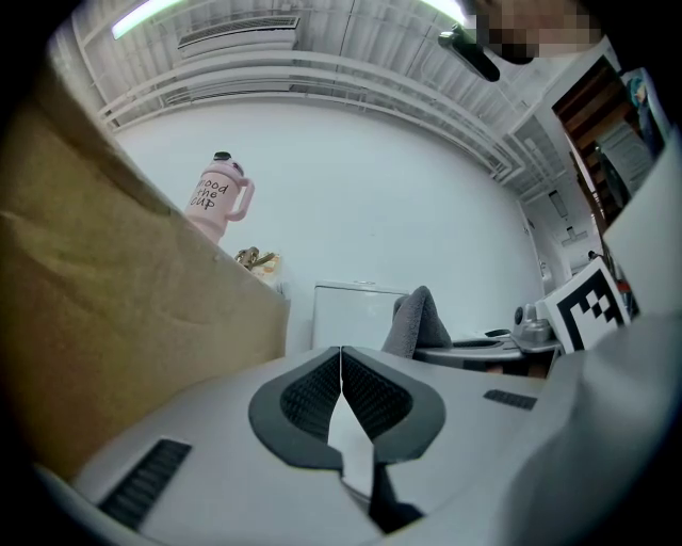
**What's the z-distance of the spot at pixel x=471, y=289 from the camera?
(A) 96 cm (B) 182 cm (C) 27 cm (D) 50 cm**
(A)

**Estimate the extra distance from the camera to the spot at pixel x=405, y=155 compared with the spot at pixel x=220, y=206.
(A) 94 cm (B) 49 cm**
(A)

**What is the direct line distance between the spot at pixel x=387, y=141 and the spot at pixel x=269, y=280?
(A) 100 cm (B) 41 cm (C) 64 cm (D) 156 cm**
(D)

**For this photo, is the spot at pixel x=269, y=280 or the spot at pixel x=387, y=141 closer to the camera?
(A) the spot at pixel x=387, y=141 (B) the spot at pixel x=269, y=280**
(B)

